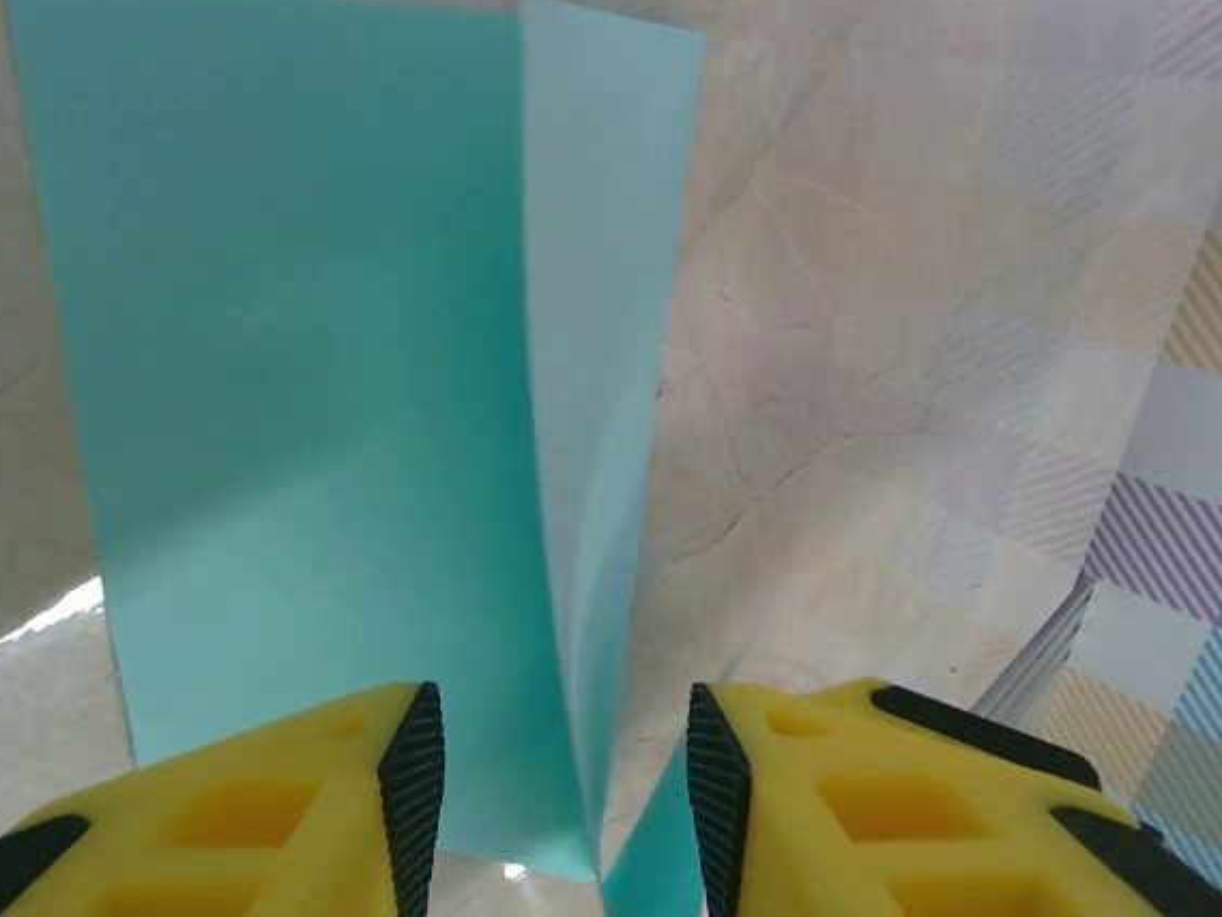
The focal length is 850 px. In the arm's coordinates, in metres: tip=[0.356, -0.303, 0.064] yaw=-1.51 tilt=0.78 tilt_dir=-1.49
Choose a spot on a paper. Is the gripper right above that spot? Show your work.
Paper: at (280, 177)
Spot straight below the gripper: (347, 559)
Gap right in the picture ~ -0.002 m
Gap up in the picture ~ 0.055 m
Picture right, in the arm's axes = (cos(yaw), sin(yaw)) = (cos(-1.51), sin(-1.51)) = (0.061, -0.998)
Picture up, in the arm's axes = (-sin(yaw), cos(yaw)) = (0.998, 0.061)
Move = gap right * picture right + gap up * picture up = -0.002 * (0.061, -0.998) + 0.055 * (0.998, 0.061) = (0.055, 0.005) m
Target = tip + move = (0.356, -0.303) + (0.055, 0.005) = (0.411, -0.298) m
Length of the move = sqrt(0.055**2 + 0.005**2) = 0.055 m
Lined up (within 0.02 m)? 0.055 >= 0.02, so no
